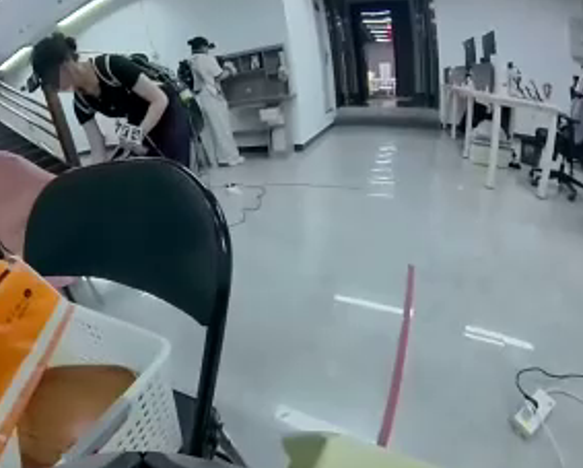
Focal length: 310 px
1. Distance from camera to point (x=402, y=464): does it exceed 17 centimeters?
yep
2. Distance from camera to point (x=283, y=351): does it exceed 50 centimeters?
yep
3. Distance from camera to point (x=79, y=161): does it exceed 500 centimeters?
nope
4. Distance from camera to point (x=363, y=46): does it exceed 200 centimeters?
yep
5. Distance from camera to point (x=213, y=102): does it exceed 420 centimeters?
nope
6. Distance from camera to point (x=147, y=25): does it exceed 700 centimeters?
nope
